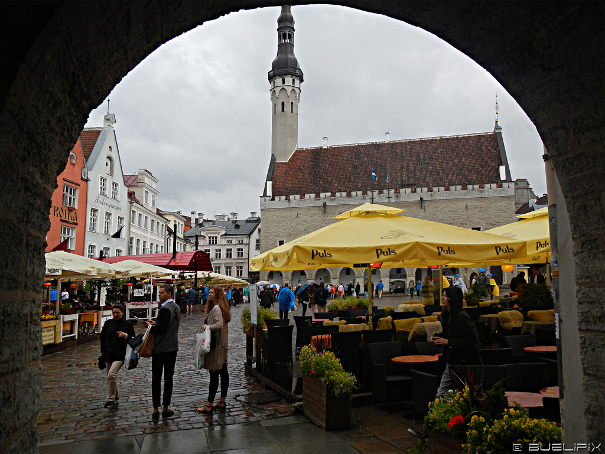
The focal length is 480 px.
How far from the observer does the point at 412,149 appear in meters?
49.5

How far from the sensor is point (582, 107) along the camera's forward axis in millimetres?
2602

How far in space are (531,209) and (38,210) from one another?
6039 cm

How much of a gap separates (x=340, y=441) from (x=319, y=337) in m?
1.67

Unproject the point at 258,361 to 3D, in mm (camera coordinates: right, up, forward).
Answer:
(-774, -2369, 8391)

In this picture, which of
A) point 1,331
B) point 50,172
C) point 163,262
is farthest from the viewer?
point 163,262

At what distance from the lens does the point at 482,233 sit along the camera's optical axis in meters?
8.44

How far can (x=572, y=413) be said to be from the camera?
9.00 ft

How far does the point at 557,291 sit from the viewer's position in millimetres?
2949

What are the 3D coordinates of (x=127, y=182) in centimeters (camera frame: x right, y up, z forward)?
(-1510, 382, 4112)

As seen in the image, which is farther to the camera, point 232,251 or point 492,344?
point 232,251

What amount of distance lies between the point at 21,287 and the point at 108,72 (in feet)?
3.87

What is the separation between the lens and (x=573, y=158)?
269cm

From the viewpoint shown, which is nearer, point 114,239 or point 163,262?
point 163,262

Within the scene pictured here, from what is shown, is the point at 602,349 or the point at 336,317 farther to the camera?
the point at 336,317

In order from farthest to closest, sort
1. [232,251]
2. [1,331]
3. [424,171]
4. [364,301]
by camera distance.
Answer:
[232,251], [424,171], [364,301], [1,331]

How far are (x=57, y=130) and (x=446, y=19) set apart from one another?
7.34 ft

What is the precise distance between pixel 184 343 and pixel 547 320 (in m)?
9.18

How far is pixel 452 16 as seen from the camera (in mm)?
2771

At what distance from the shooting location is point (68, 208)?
27.1 meters

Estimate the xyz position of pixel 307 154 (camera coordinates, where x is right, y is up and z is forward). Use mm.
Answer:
(555, 8034, 52750)

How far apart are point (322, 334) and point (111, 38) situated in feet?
20.8

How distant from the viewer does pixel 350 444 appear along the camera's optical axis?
4.77 m
